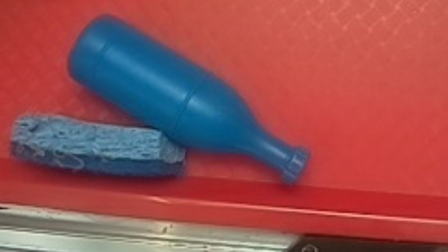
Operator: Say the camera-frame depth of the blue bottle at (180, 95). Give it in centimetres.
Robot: About 26.7 cm
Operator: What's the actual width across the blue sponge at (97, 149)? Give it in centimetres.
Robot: About 2.3 cm
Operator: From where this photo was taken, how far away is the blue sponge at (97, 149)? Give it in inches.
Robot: About 10.6 in
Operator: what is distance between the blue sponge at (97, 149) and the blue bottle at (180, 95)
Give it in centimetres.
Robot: About 4.4 cm
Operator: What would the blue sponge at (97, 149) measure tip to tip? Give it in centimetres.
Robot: About 7.8 cm
